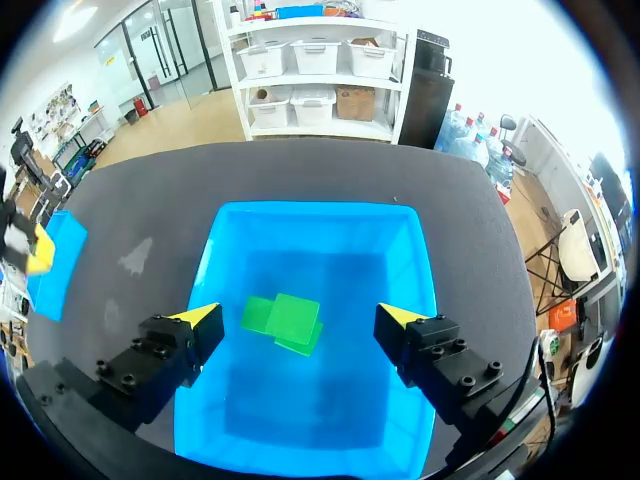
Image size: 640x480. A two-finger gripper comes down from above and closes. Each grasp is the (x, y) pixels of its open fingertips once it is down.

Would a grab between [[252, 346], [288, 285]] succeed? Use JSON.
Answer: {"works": true}

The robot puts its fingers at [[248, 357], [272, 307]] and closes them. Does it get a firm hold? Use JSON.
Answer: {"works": false, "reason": "finger_hits_object"}

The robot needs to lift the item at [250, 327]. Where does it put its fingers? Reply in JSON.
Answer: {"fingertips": [[257, 347], [309, 290]]}

